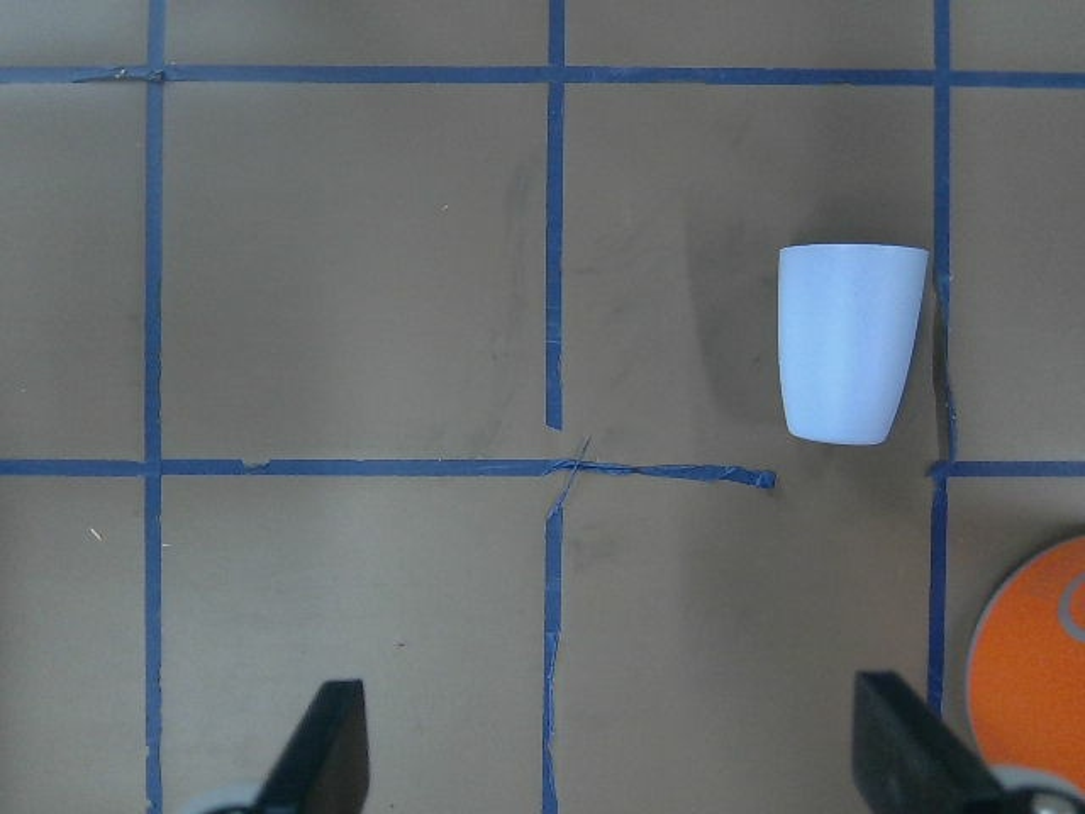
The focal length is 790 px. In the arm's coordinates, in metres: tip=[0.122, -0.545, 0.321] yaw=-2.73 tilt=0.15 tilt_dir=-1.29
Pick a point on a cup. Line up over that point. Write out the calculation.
Cup: pixel (850, 295)
Spot straight below the gripper: (561, 527)
Offset right in the image ≈ 0.152 m
Offset up in the image ≈ 0.126 m
Image right, in the arm's axes = (cos(yaw), sin(yaw)) = (cos(-2.73), sin(-2.73)) = (-0.916, -0.400)
Image up, in the arm's axes = (-sin(yaw), cos(yaw)) = (0.400, -0.916)
Move = offset right × image right + offset up × image up = 0.152 × (-0.916, -0.400) + 0.126 × (0.400, -0.916) = (-0.089, -0.176) m
Target = tip + move = (0.122, -0.545) + (-0.089, -0.176) = (0.033, -0.721) m
Distance to move = √((-0.089)² + (-0.176)²) = 0.197 m
Lined up already (within 0.02 m)? 0.197 ≥ 0.02, so no
